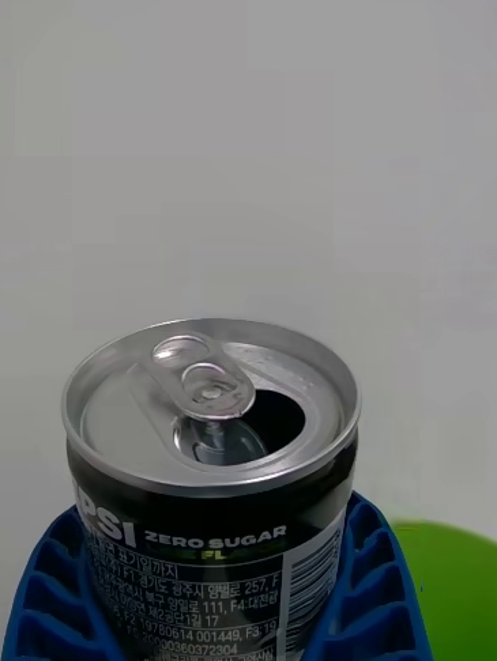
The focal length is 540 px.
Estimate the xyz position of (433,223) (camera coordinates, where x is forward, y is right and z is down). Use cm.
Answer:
(42.8, 14.6, -8.4)

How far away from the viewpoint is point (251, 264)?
0.332 m

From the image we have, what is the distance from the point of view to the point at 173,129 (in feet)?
0.976

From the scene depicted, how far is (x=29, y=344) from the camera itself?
0.263 meters

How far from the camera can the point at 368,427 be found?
0.433m

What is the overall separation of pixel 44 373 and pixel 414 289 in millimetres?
291

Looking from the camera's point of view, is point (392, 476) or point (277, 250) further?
point (392, 476)

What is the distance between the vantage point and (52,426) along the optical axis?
27.4cm

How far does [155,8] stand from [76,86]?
6.8 cm

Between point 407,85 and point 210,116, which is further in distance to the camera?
point 407,85

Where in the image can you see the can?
(214, 479)

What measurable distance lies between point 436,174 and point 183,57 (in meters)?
0.219

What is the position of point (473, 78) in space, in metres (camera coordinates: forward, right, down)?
(0.421, 0.174, -0.196)

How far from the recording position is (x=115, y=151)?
0.282 m

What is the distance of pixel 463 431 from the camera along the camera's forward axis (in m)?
0.525

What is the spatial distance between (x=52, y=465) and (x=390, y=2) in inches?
14.59

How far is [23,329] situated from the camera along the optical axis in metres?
0.262

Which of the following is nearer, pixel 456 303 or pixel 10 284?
pixel 10 284
